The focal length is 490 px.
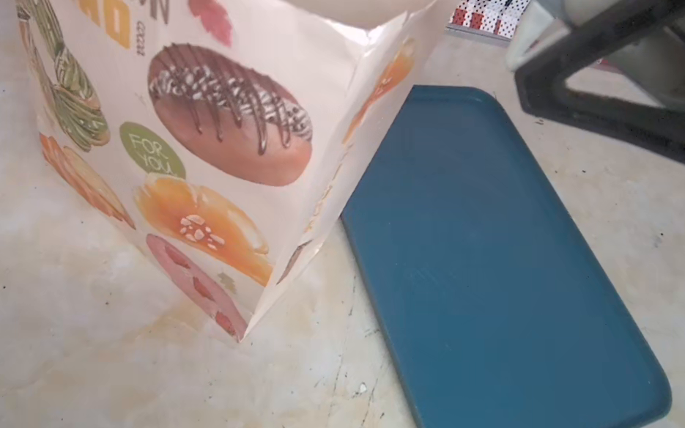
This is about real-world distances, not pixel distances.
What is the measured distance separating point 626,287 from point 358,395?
338 mm

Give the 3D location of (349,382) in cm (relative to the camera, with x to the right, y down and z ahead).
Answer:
(0.4, 11.9, 37.9)

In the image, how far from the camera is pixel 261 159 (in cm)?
21.0

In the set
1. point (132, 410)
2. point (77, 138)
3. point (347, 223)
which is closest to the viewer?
point (77, 138)

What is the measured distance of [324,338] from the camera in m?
0.390

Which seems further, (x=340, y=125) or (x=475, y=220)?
(x=475, y=220)

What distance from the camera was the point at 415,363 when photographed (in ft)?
1.323

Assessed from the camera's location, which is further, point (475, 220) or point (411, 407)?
point (475, 220)

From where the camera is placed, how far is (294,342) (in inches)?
14.91

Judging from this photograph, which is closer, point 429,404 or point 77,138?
point 77,138

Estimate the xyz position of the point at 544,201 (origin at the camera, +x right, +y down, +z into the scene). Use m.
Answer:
(0.220, -0.013, 0.564)

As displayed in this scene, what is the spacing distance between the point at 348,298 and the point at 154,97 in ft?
0.815

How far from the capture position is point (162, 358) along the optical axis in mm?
337

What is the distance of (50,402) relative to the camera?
0.978 feet

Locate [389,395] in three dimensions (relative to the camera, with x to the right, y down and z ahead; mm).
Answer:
(35, 130, 385)

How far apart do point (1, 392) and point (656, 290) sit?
61.1 cm

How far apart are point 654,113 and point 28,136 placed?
42.0 centimetres

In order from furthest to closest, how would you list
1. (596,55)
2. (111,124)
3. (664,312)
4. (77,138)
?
(664,312) → (77,138) → (111,124) → (596,55)

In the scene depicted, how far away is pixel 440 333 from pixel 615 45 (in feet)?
1.029

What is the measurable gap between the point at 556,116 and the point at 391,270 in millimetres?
288

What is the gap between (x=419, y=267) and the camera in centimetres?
45.4

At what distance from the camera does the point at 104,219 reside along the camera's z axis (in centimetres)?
37.3

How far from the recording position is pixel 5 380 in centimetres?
29.5
